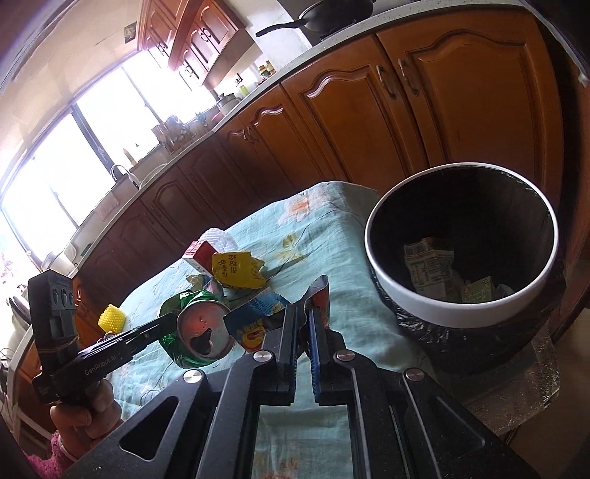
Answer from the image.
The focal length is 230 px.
Input: How far is it from the surface at column 313, row 200 over to the surface at column 136, row 244? I need it in meters. Leave out the unit.
Output: 1.50
Input: Depth estimate for the surface at column 208, row 326, please. I need it in meters. Leave out the unit.
Output: 0.20
Input: Identify the one closer to the camera: the surface at column 313, row 200 or the surface at column 141, row 94.
Output: surface at column 313, row 200
